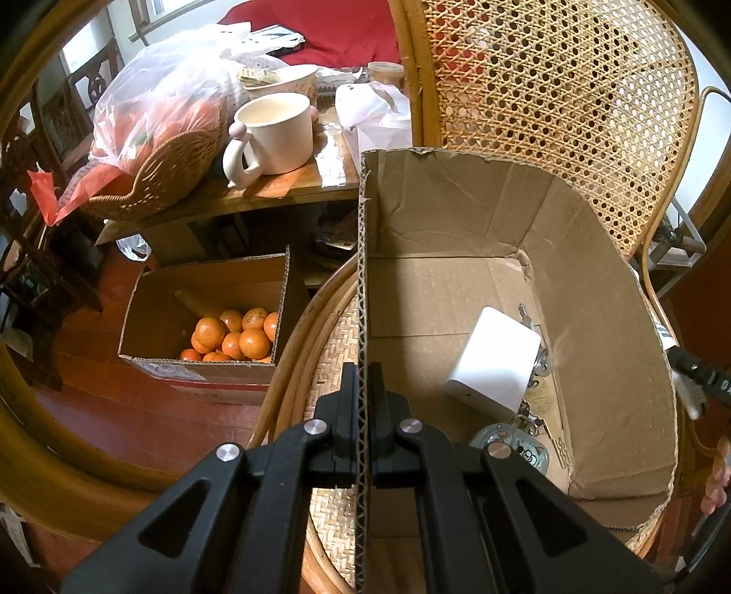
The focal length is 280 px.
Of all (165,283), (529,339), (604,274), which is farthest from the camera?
(165,283)

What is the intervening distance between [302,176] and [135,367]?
457mm

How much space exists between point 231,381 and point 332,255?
294mm

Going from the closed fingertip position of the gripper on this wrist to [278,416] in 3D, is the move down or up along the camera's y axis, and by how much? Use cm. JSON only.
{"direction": "down", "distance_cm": 4.9}

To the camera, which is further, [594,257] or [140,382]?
[140,382]

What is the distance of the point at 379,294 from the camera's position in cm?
22.2

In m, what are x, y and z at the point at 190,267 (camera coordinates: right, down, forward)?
(-0.316, -0.057, 0.451)

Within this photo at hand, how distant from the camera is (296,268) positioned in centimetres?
46.3

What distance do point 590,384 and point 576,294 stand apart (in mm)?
65

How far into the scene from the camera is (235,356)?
0.55 metres

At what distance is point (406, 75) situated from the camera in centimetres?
17.7

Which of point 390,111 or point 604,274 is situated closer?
point 604,274

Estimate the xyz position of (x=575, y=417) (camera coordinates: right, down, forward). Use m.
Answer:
(0.159, 0.088, 0.151)

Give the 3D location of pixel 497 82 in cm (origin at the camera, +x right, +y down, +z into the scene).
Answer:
(11.9, -19.0, 17.0)

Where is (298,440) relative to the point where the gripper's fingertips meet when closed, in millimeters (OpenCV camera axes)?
(-18, 5, -60)

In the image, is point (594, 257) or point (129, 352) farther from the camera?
point (129, 352)

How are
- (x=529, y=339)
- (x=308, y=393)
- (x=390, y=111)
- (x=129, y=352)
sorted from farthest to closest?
(x=129, y=352)
(x=390, y=111)
(x=308, y=393)
(x=529, y=339)

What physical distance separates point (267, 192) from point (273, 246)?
21.8 cm

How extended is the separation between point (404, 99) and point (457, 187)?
196 mm

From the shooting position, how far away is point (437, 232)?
0.22 metres

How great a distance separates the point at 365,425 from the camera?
0.08 metres

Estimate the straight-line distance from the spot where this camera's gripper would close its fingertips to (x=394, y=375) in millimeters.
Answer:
65

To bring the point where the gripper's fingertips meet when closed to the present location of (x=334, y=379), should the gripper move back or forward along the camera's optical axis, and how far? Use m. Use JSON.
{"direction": "forward", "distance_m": 0.072}

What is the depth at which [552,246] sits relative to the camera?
186 millimetres

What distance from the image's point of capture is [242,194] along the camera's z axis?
32.0cm

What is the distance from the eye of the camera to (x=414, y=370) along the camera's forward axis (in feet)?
0.62

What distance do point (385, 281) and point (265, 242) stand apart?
38.3 cm
